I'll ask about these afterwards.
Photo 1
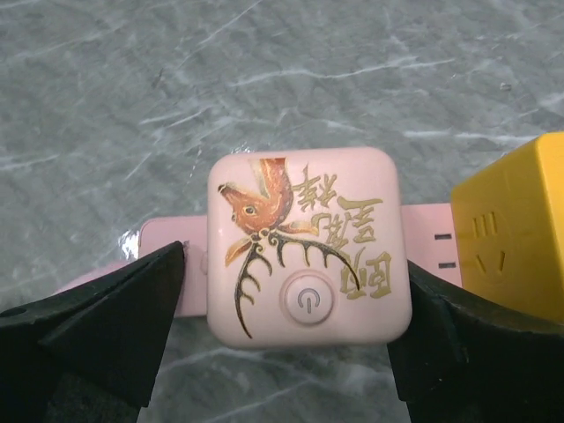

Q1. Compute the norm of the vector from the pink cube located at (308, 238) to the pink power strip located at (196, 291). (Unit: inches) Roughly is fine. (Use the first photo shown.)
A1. 3 inches

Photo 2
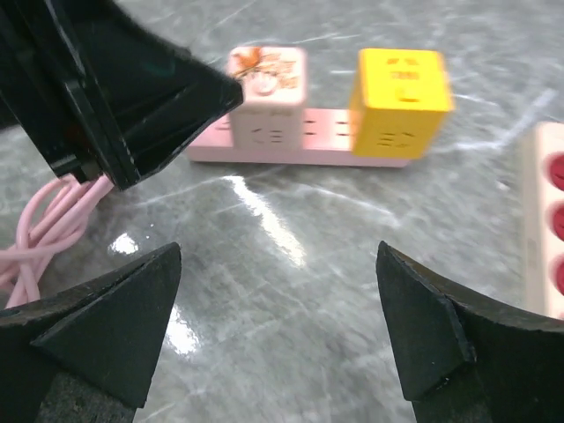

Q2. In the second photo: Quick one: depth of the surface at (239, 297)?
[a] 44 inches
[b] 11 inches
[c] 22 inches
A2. [b]

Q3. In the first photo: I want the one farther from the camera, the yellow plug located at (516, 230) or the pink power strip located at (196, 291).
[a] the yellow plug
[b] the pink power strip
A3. [b]

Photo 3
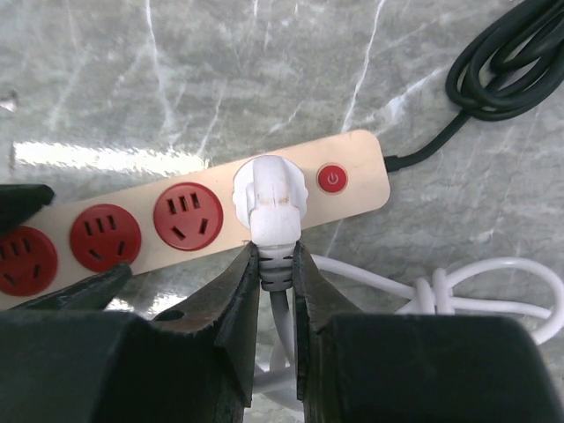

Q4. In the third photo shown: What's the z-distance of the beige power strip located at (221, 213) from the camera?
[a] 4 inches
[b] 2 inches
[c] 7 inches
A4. [c]

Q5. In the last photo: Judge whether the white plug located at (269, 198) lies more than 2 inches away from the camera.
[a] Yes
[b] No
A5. [a]

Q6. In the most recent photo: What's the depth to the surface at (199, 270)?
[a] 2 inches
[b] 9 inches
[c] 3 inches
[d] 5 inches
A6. [b]

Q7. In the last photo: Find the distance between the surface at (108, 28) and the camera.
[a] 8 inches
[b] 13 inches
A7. [a]

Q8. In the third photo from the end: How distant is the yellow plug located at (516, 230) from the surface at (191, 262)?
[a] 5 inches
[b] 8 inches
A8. [a]

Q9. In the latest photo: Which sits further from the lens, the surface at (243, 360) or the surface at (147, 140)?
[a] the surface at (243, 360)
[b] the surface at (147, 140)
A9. [b]

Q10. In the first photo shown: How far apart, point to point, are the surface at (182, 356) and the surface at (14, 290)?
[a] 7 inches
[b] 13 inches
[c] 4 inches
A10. [c]

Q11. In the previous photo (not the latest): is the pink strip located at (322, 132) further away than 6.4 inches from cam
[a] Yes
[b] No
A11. [a]

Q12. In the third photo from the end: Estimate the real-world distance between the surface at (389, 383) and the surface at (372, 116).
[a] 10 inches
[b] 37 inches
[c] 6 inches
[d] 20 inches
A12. [c]

